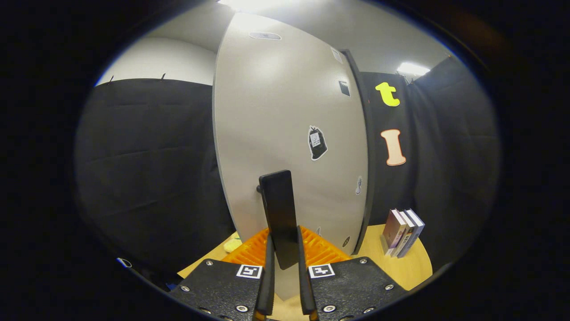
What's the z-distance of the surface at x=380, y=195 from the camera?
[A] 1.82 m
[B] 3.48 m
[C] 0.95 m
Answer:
[C]
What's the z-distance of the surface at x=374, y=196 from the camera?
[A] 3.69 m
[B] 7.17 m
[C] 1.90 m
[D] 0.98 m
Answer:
[D]
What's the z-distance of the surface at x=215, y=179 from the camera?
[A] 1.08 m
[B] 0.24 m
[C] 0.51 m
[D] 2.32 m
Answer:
[A]
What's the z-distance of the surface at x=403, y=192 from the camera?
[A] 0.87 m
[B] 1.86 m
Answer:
[A]
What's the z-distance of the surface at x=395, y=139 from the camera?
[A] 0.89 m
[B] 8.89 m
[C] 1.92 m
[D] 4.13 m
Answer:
[A]
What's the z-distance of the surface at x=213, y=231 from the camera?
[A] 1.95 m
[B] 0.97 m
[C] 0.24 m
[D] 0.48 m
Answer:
[B]
